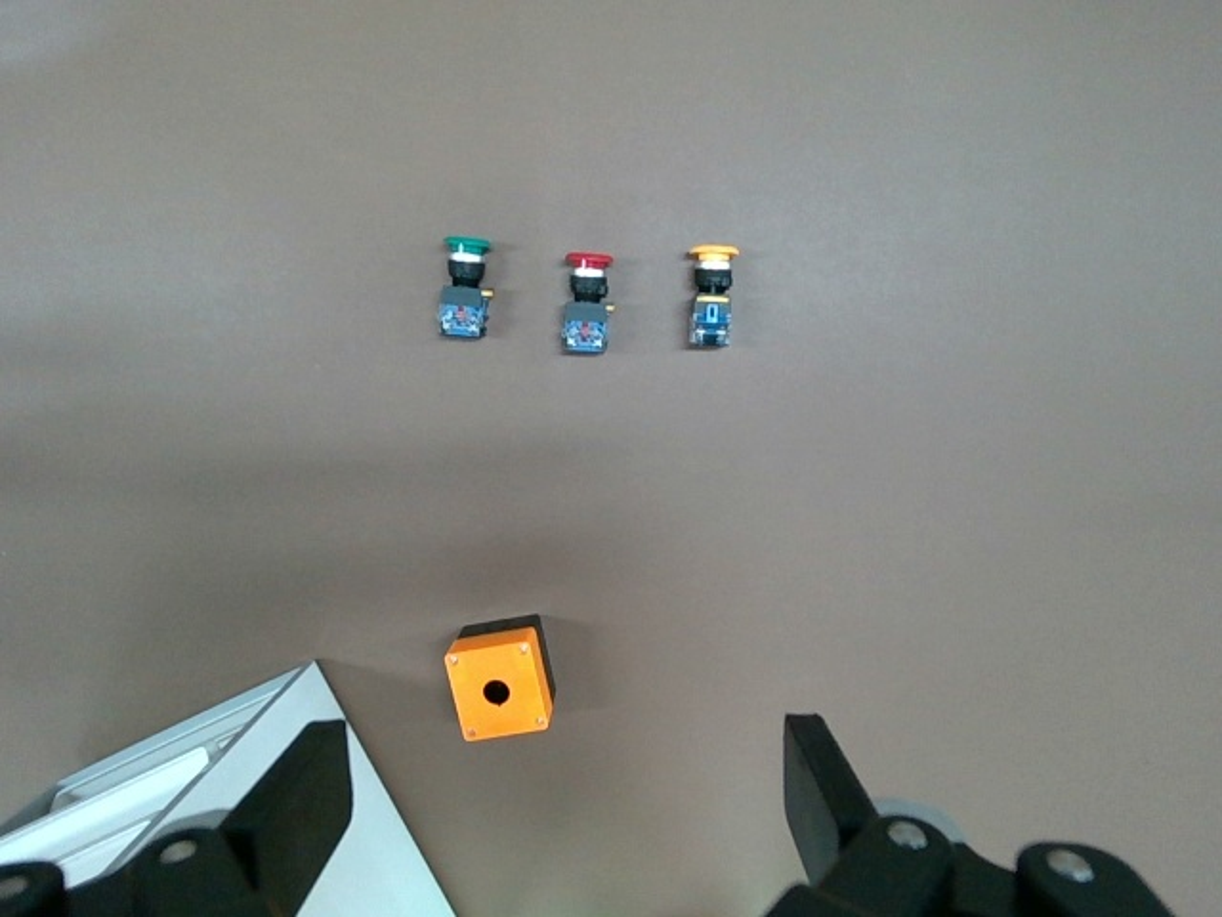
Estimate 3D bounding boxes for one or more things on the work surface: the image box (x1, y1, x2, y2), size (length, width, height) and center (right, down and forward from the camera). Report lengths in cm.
- small blue toy figure: [689, 245, 739, 350], [7.8, 3.2, 3.3], [8.0, -12.9, 58.9] cm
- small blue toy figure: [437, 237, 495, 340], [7.5, 3.8, 3.5], [-11.4, -13.6, 59.6] cm
- orange box: [445, 615, 554, 741], [8.4, 8.1, 6.2], [-8.9, 18.3, 63.6] cm

